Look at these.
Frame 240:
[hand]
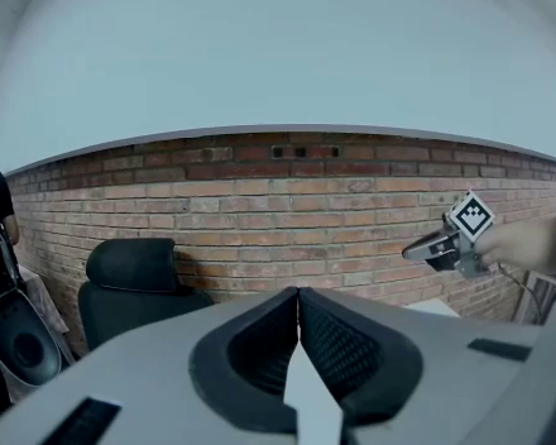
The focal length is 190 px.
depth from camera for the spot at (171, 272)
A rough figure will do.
approx. 52 cm
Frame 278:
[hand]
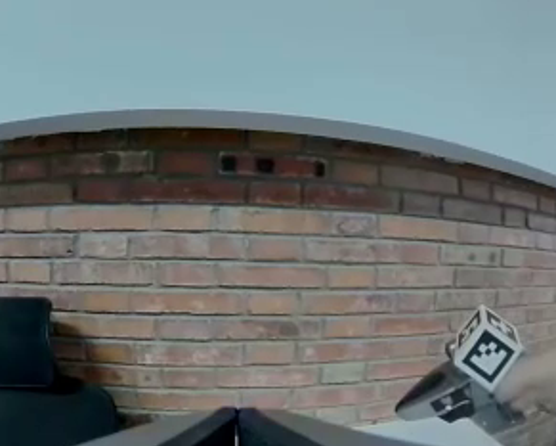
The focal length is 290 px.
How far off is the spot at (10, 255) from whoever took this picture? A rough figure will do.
approx. 48 cm
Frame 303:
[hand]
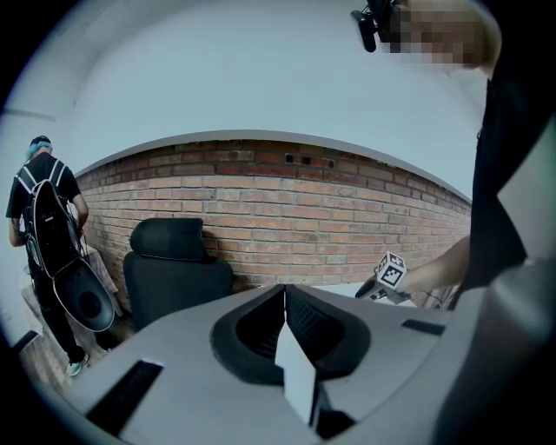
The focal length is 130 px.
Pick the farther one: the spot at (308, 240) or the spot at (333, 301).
the spot at (308, 240)
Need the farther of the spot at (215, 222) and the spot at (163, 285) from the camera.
the spot at (215, 222)
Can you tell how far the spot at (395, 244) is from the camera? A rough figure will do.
approx. 65 cm
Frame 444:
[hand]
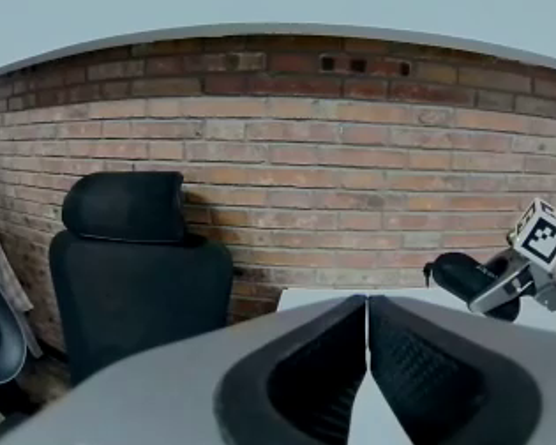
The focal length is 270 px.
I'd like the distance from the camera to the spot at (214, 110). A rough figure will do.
approx. 68 cm
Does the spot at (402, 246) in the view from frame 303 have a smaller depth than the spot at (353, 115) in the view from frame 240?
no
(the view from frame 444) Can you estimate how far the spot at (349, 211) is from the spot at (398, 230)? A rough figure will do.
approx. 15 cm
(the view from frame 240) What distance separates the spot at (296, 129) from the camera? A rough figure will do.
approx. 51 cm
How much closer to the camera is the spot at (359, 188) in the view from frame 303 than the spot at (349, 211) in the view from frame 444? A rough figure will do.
12 cm
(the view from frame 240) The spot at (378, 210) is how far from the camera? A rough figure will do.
approx. 63 cm
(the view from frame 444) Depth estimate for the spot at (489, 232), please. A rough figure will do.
approx. 63 cm
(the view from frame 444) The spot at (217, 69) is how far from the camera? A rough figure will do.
approx. 63 cm
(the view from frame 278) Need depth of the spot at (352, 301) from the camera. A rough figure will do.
approx. 65 cm
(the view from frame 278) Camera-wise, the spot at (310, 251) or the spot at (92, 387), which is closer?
the spot at (92, 387)
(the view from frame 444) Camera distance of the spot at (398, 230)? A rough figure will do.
approx. 69 cm
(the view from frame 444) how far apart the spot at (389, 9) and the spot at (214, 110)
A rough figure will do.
approx. 49 cm
